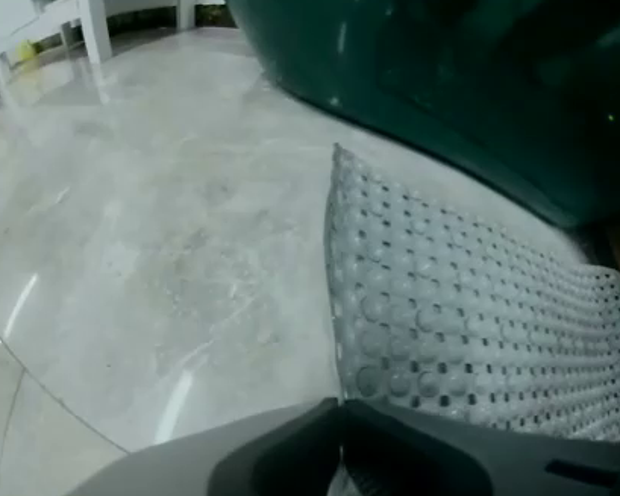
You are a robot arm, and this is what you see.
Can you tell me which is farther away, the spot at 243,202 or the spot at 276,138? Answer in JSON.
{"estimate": "spot at 276,138"}
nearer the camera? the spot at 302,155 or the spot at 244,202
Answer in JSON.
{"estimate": "spot at 244,202"}
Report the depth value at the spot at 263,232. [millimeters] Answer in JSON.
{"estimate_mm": 211}
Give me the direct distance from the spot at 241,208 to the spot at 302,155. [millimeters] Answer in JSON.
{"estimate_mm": 104}
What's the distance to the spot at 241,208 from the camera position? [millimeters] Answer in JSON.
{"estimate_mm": 221}
